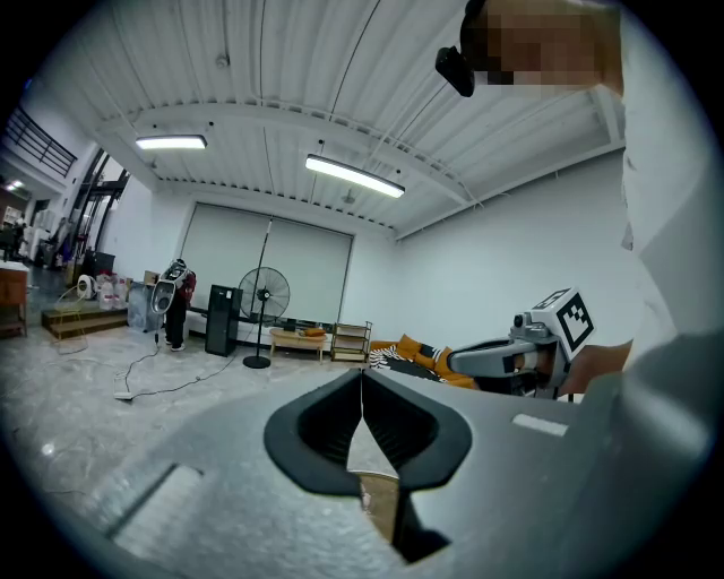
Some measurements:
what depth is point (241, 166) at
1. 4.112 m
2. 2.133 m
2
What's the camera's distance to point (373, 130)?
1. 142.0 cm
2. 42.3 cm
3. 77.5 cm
1
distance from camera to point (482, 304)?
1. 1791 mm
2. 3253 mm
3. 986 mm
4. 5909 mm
1
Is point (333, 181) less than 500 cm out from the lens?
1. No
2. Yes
2
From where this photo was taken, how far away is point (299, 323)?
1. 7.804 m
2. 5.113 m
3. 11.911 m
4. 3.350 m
4
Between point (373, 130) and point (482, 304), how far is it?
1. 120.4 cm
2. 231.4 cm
2
